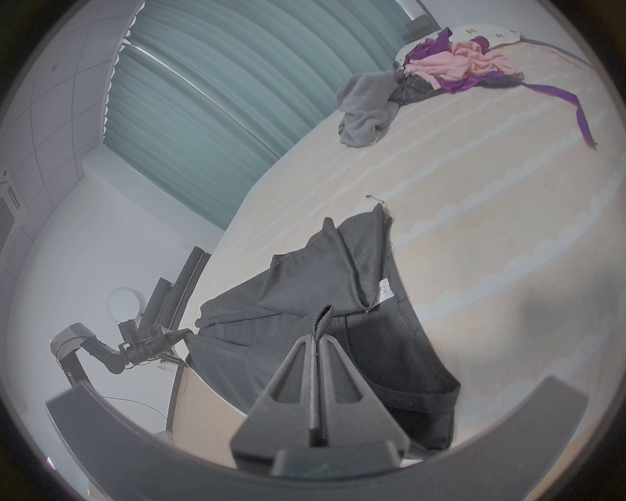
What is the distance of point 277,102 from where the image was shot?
3.878 feet

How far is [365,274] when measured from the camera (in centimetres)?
16.0

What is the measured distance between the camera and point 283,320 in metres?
0.20

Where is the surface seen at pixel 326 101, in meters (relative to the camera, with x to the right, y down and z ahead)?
(0.112, -1.257, 1.145)

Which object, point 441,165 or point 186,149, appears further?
point 186,149

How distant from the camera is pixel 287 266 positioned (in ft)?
0.83

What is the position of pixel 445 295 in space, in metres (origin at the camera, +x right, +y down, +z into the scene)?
(0.102, 0.035, 0.107)

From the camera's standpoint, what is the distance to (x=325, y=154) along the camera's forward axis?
0.49m

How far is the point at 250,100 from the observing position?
1164 millimetres

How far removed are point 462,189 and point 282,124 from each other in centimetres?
169.4

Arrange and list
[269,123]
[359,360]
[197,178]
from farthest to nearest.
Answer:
[197,178] > [269,123] > [359,360]

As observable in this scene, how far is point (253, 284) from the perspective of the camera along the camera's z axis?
0.33 m

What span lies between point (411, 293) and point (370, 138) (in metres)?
0.31

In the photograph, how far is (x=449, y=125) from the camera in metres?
0.18

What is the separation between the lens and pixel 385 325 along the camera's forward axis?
12.4 cm

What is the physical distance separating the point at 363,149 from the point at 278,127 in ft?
4.81

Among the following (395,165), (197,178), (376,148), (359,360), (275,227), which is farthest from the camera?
(197,178)

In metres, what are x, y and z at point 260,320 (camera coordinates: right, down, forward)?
(-0.082, 0.108, 0.243)

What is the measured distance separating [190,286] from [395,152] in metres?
2.43

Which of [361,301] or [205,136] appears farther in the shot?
[205,136]

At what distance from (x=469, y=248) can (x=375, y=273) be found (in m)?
0.09

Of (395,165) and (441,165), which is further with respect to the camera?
(395,165)

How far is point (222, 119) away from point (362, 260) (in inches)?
78.84
